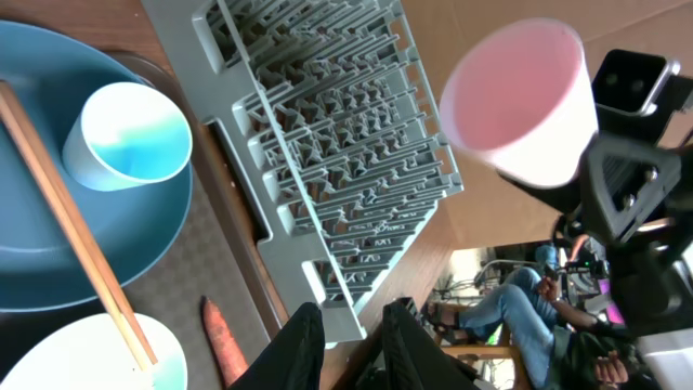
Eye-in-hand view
Q: Turning the picture a quarter turn counterclockwise, is the light blue cup at (128, 144) then below or above the pink cup at (518, 114)?
(A) below (B) above
A: A
Q: Suppose the pink cup at (518, 114) is dragged straight away from the light blue cup at (128, 144). Which way does it move in the camera's view, left or right?
(A) right (B) left
A: A
Q: Is it correct to say that the light blue cup at (128, 144) sits nearer to the camera than the pink cup at (518, 114)?
(A) no (B) yes
A: A
Q: If a ripple spread out evenly in all directions from the camera, which object would it pass first, the light blue cup at (128, 144) or the pink cup at (518, 114)?
(A) the pink cup (B) the light blue cup
A: A
